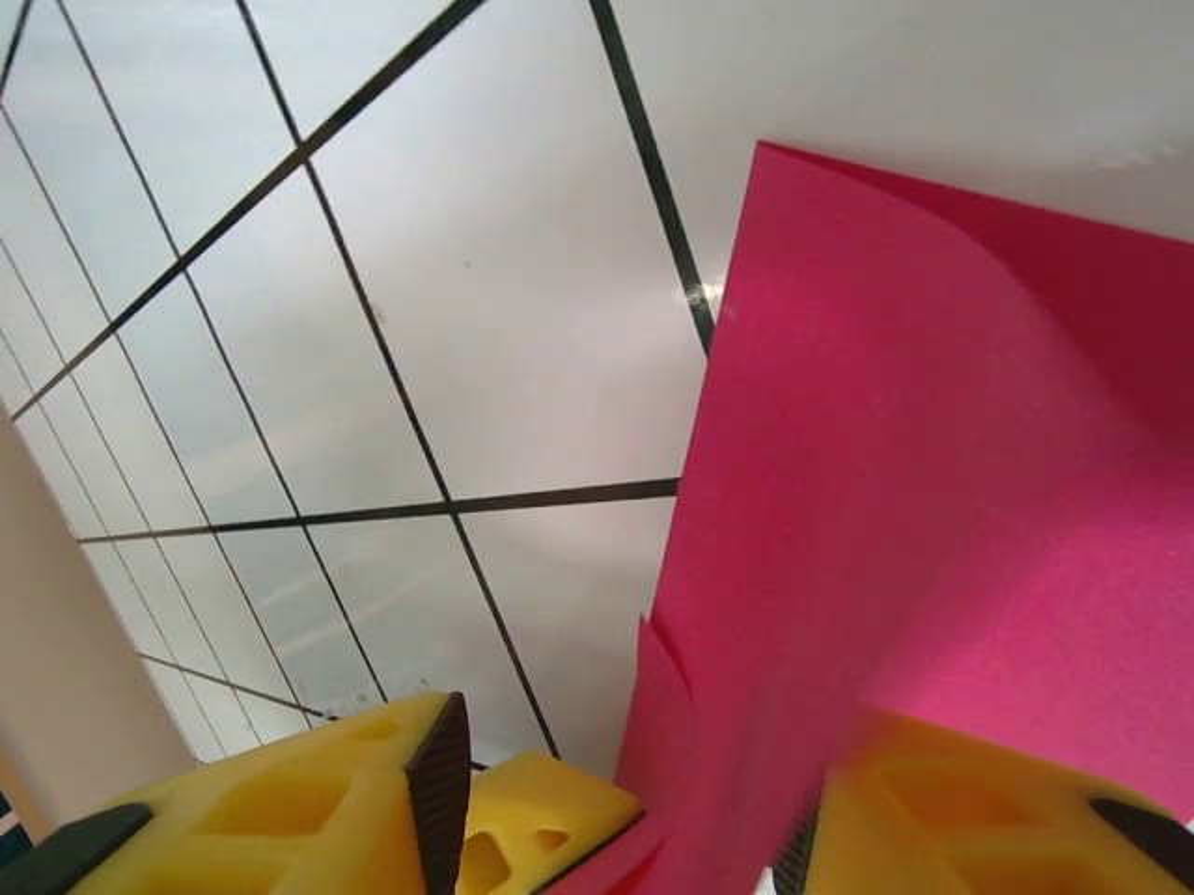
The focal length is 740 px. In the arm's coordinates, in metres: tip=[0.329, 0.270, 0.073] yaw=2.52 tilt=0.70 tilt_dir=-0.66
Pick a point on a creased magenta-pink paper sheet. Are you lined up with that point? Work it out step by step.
Creased magenta-pink paper sheet: pixel (935, 523)
Going straight down, the gripper lands at: (813, 541)
Error right in the image ~ 0.020 m
Error up in the image ~ 0.010 m
Image right, in the arm's axes = (cos(yaw), sin(yaw)) = (cos(2.52), sin(2.52)) = (-0.813, 0.582)
Image up, in the arm's axes = (-sin(yaw), cos(yaw)) = (-0.582, -0.813)
Move = error right * image right + error up * image up = 0.020 * (-0.813, 0.582) + 0.010 * (-0.582, -0.813) = (-0.022, 0.004) m
Goal = tip + move = (0.329, 0.270) + (-0.022, 0.004) = (0.307, 0.274) m
Length of the move = sqrt((-0.022)**2 + 0.004**2) = 0.022 m
Lined up (within 0.02 m)? 0.022 >= 0.02, so no
